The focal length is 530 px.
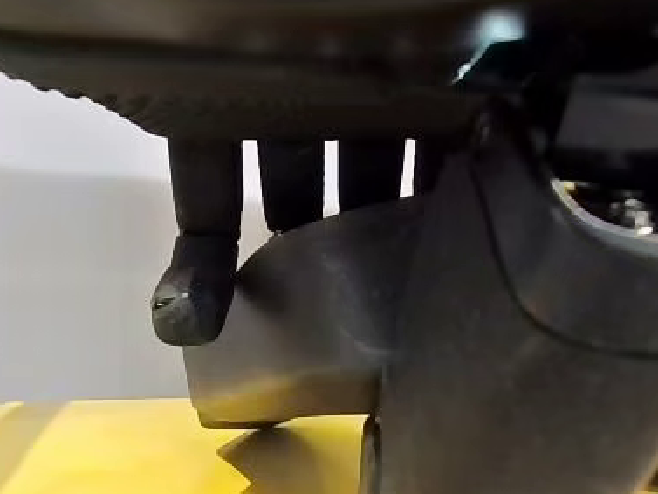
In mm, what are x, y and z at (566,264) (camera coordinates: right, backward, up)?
(23, -52, -2)

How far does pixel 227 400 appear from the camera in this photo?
0.153 meters

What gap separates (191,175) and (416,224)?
6.7 centimetres

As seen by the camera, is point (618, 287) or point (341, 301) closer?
point (618, 287)

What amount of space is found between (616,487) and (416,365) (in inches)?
1.10

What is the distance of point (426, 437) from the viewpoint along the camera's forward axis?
7.3 cm

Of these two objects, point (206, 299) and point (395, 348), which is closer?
point (395, 348)

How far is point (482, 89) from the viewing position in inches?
2.35

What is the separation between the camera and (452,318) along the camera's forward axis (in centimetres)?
6.6

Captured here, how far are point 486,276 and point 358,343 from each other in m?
0.038

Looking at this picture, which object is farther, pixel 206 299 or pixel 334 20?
pixel 206 299

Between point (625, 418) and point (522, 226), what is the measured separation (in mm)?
25

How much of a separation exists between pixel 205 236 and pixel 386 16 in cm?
9.6

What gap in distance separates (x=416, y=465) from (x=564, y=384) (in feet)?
0.091

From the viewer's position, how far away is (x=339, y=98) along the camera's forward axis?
0.212ft

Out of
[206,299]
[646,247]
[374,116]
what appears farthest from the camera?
[206,299]

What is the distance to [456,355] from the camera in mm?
67

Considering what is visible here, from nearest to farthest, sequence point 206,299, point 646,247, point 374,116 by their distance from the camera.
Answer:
point 646,247 → point 374,116 → point 206,299

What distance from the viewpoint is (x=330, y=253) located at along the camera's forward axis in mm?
106

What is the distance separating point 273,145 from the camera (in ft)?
0.439

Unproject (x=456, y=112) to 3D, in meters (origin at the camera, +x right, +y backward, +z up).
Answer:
(0.016, -0.068, 0.017)

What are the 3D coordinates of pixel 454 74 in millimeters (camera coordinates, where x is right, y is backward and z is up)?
(14, -58, 19)

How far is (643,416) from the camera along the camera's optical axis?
0.191ft
